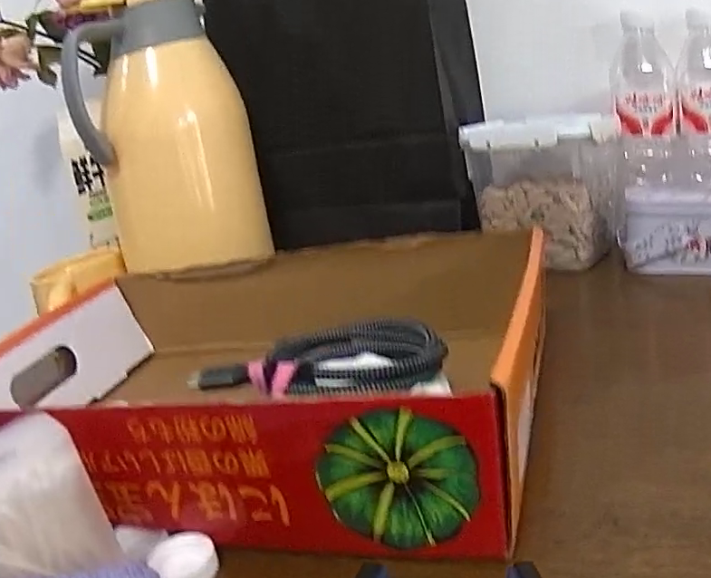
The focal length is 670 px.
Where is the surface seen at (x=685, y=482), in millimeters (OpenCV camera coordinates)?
(137, 77, 248)

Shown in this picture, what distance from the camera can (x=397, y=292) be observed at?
446 mm

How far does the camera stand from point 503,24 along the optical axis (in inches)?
24.85

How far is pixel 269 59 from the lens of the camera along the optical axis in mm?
641

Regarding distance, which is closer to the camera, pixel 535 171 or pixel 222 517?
pixel 222 517

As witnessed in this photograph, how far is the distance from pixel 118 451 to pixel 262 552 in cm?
7.3

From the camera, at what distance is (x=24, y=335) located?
0.415 m

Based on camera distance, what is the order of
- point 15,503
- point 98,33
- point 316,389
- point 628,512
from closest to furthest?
point 15,503
point 628,512
point 316,389
point 98,33

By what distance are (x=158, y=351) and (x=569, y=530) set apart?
1.229 ft

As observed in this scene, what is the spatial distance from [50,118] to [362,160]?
1.896 feet

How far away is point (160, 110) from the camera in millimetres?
539

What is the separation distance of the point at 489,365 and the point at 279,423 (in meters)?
0.192

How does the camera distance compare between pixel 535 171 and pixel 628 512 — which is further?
pixel 535 171

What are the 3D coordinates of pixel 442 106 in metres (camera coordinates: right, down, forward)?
(0.071, -0.159, 0.566)

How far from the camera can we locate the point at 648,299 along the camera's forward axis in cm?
45.6

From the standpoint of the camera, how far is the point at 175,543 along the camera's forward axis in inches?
10.18

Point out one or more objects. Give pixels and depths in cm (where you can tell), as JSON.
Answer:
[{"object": "box", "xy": [230, 481], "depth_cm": 24.8}, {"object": "coiled black cable", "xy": [355, 356]}]

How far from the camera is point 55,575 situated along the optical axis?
20.1 centimetres
